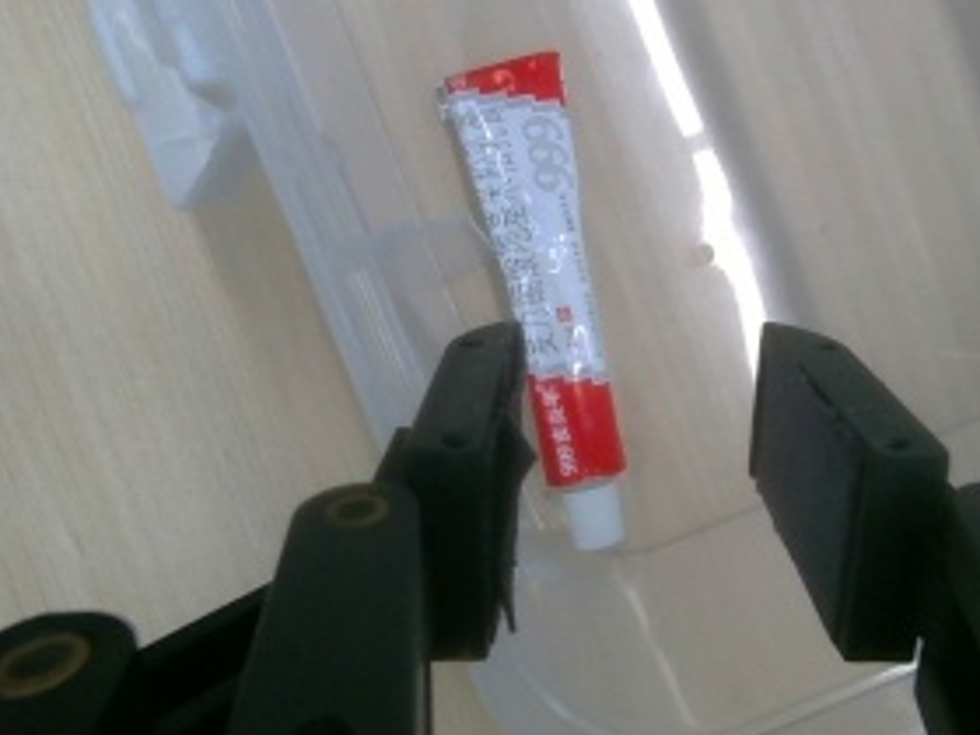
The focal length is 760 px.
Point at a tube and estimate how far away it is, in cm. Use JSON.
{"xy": [505, 96], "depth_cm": 19.7}
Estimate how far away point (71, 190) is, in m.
0.207
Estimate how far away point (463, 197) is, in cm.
21.0
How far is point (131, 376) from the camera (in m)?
0.209
